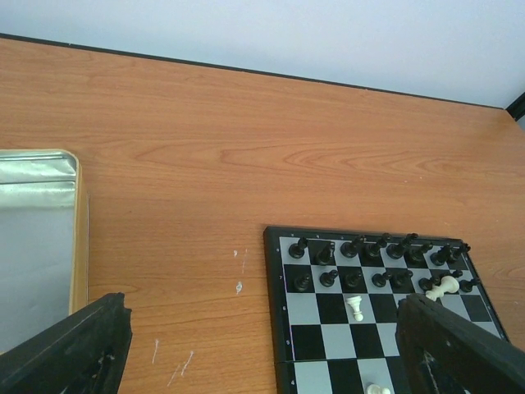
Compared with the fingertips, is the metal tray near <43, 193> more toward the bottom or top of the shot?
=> top
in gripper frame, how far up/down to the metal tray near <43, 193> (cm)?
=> 6.4 down
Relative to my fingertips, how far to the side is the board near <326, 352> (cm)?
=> 6.1 to the right
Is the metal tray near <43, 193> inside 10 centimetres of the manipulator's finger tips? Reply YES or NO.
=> NO
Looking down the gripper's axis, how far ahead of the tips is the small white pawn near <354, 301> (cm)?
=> 18.2
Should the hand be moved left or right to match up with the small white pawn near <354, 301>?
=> right
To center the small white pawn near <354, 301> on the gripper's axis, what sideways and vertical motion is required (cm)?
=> 9.3 to the right, 16.2 down
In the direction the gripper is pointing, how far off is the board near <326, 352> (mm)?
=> 143
